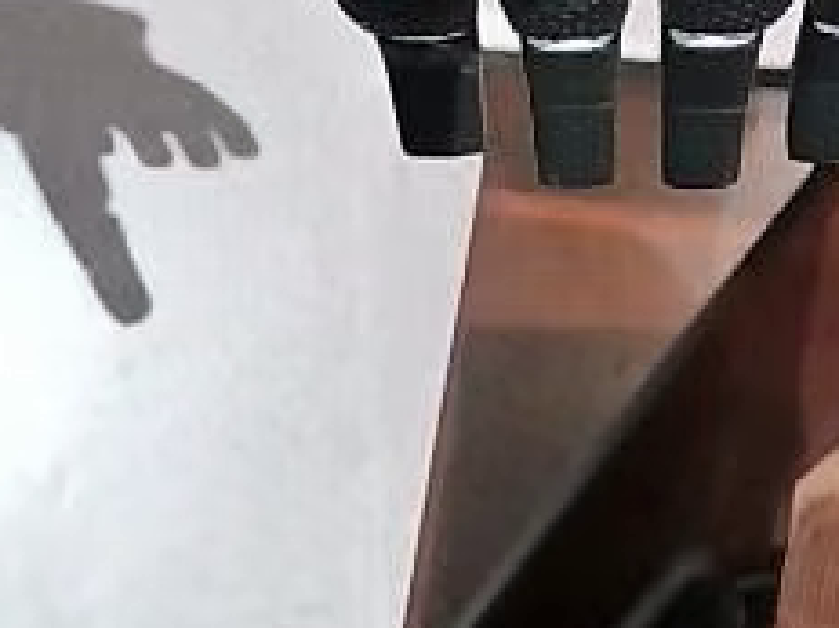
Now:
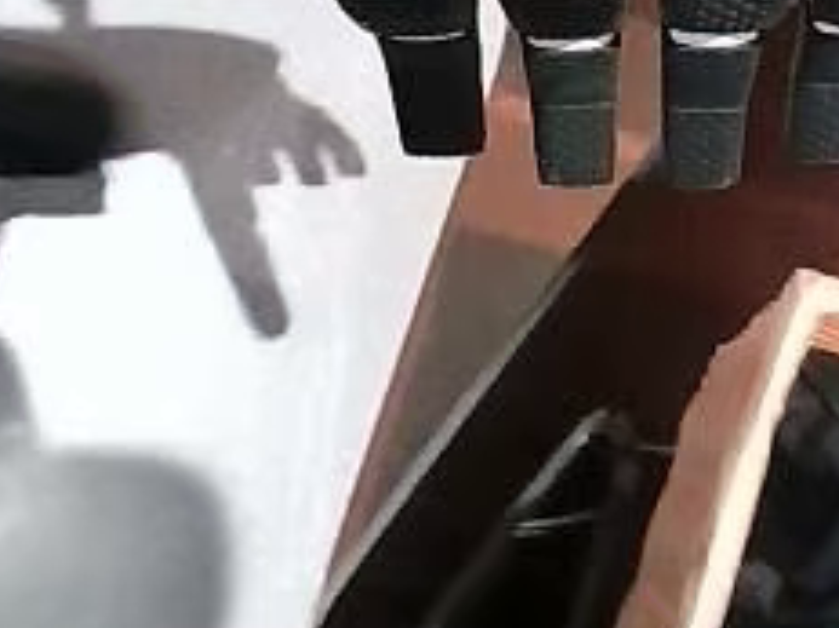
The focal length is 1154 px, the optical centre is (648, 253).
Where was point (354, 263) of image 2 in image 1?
[378, 387]
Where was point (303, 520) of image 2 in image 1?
out of view
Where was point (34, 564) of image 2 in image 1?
out of view
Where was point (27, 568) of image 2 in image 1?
out of view
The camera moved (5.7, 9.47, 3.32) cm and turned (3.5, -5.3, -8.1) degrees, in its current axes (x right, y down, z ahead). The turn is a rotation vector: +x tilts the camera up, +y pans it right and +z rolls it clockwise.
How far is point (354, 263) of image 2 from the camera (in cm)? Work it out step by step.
Same point in image 1: (378, 387)
Lens distortion: small
Without the rotation = (378, 387) rotated by (-3.5, 5.3, 8.1) degrees = (466, 424)
Parallax in y = 424 - 263 = 161 px
Pixels from centre = 424 - 253 = 171 px
Depth = (focal length * move down - pixels from centre * move ahead) / parallax = (1154 * 9.47 - 171 * 3.32) / 161 = (10928.38 - 567.72) / 161 = 10360.66 / 161 = 64.4 cm
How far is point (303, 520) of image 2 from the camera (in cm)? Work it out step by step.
Same point in image 1: out of view, so can't triangulate
Estimated depth ≈ 64.2 cm
